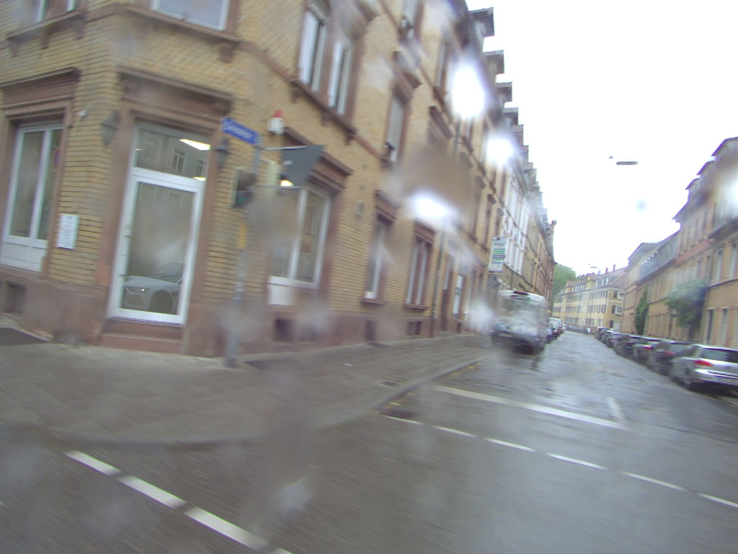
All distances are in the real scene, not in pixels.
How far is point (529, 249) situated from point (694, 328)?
1896 cm

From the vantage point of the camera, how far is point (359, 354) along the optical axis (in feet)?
33.9

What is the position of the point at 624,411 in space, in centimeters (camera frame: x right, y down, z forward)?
(482, 245, 872)

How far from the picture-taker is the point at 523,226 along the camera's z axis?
39.4 meters

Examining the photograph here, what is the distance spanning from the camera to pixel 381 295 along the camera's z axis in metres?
13.2

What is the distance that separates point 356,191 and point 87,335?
6.54 metres

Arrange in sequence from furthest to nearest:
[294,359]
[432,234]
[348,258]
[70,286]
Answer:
[432,234]
[348,258]
[294,359]
[70,286]

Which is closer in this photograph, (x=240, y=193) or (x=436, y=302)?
(x=240, y=193)

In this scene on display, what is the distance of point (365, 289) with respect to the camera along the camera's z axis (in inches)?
473

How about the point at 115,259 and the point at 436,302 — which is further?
the point at 436,302

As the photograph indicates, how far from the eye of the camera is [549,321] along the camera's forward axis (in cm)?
2202

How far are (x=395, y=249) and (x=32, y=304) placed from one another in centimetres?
925

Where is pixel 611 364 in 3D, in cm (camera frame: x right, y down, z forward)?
(1086, 378, 2070)

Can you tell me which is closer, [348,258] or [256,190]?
[256,190]

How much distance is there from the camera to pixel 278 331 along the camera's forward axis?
884cm

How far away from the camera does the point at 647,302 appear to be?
173 ft

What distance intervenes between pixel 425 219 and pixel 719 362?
1006 cm

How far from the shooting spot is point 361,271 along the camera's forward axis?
11.8 m

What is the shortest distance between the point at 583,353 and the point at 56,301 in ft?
83.7

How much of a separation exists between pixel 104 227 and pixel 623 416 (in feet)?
30.4

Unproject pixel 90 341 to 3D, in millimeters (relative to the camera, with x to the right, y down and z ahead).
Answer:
(-4087, 917, 6517)

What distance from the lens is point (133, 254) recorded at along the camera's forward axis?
23.3ft

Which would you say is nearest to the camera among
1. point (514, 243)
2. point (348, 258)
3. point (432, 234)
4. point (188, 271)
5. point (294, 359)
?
point (188, 271)
